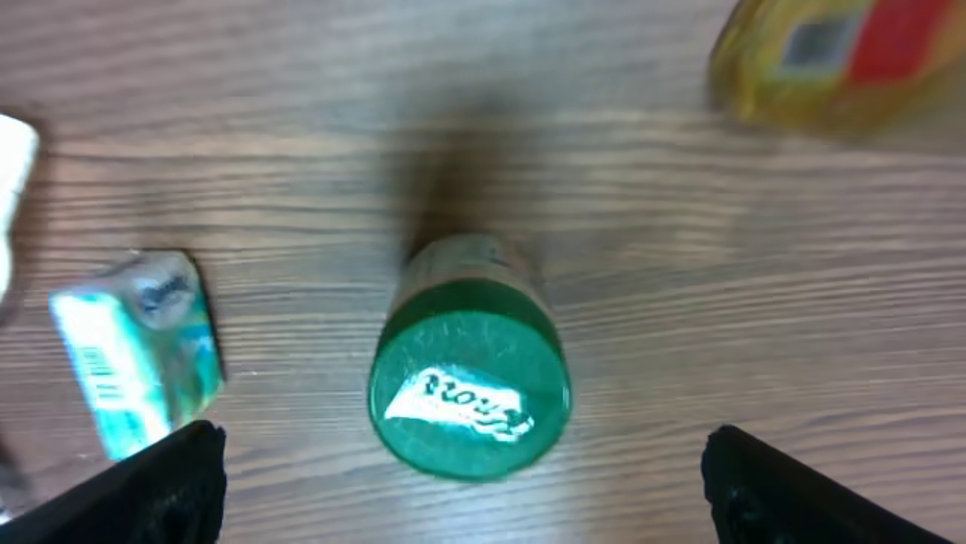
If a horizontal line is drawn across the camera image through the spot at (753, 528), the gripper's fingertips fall above it.
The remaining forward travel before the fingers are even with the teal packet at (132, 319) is 9 centimetres.
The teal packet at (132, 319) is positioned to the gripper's left.
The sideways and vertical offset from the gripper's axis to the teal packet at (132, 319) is 13 centimetres left and 2 centimetres down.
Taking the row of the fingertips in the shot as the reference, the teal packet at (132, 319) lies above it.
